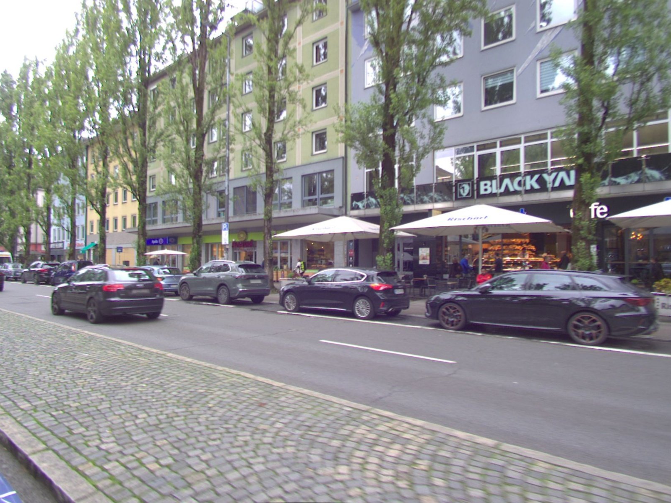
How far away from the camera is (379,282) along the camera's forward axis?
11602 mm

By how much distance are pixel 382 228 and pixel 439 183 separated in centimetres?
347

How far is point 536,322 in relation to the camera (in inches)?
354

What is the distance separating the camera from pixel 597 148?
495 inches

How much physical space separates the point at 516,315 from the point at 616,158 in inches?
289

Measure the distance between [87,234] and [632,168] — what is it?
5400 centimetres

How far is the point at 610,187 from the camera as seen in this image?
53.5 feet

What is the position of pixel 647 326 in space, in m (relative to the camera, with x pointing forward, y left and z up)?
(7.93, -5.56, -1.30)

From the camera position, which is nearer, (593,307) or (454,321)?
(593,307)

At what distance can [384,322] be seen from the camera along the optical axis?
1144 cm

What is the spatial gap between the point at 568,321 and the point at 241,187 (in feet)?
87.1

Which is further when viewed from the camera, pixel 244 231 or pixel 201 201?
pixel 244 231

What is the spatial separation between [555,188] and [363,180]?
1050cm

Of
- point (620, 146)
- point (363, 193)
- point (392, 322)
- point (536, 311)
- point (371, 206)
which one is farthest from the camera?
point (363, 193)

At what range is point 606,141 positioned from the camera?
12876 mm

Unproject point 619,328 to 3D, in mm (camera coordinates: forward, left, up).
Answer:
(8278, -5311, -1407)

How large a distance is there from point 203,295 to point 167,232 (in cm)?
2254

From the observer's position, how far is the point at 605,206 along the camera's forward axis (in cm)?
1759

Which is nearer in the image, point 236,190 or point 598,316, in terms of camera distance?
point 598,316

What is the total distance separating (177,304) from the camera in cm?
946

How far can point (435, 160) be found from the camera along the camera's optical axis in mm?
22328

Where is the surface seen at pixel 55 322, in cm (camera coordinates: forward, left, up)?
(1023, 717, -177)

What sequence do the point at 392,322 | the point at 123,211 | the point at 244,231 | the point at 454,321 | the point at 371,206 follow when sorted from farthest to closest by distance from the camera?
the point at 123,211
the point at 244,231
the point at 371,206
the point at 392,322
the point at 454,321
